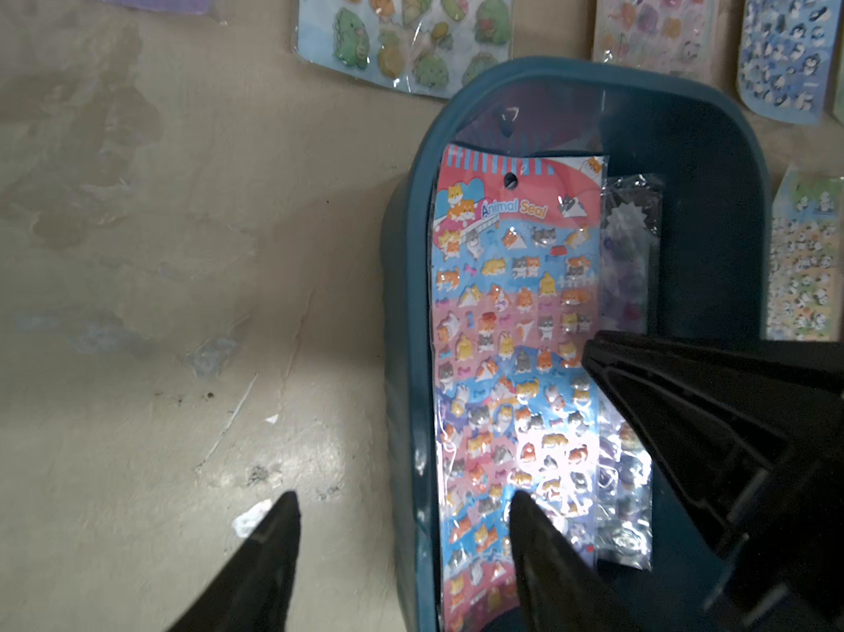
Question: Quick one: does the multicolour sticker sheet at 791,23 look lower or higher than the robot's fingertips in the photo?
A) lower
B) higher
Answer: B

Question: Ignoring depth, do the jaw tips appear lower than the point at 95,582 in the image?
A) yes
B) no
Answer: B

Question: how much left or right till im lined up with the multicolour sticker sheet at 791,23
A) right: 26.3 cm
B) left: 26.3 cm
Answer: A

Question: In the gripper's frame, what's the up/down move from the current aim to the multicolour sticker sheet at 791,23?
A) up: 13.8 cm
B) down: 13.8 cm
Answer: A

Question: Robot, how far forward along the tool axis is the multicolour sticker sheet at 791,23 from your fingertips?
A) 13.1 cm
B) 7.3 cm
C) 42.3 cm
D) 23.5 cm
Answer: D

